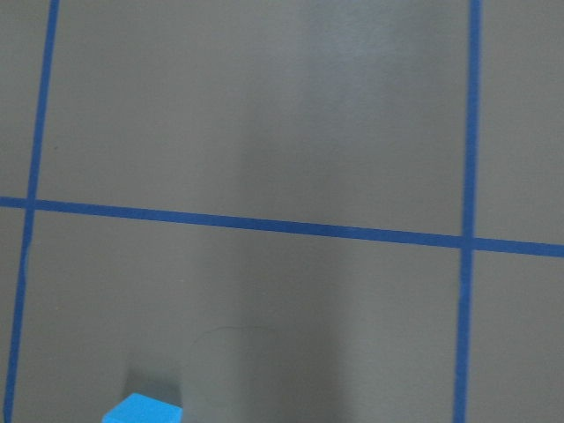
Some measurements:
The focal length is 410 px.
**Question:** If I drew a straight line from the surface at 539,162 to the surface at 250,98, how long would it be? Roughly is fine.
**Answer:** 0.24 m

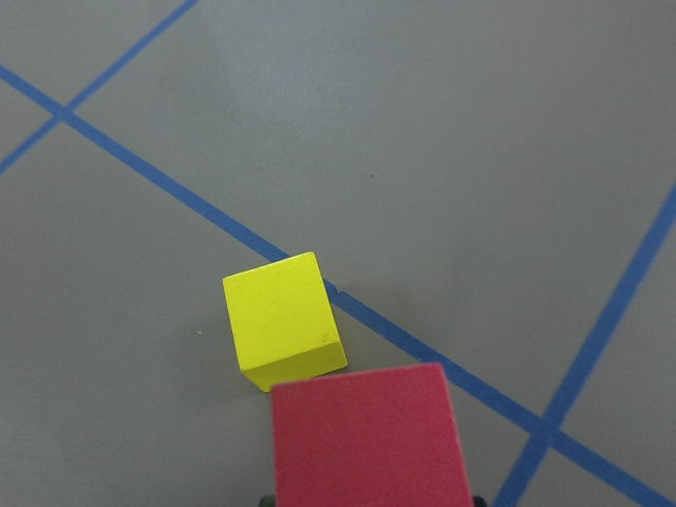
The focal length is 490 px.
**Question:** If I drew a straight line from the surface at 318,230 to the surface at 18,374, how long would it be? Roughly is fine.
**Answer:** 0.20 m

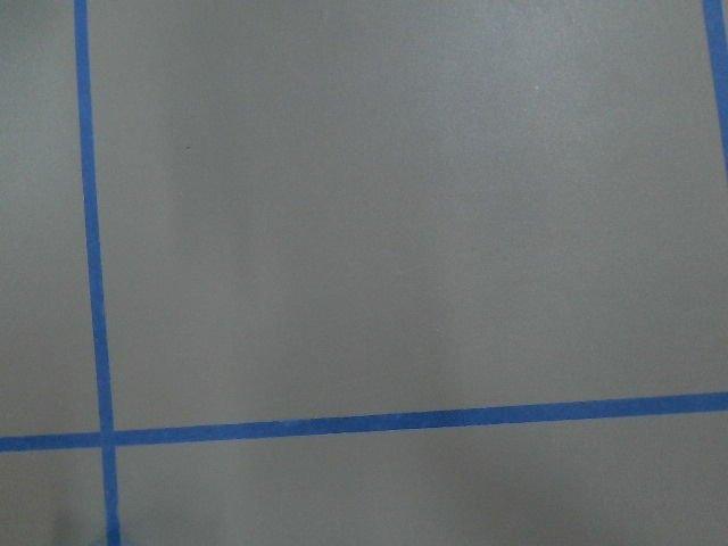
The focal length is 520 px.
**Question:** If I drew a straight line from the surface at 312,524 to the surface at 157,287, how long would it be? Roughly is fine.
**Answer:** 0.18 m

